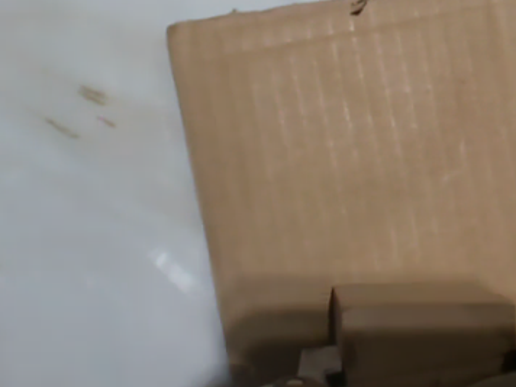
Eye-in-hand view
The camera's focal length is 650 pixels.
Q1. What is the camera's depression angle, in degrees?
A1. 85°

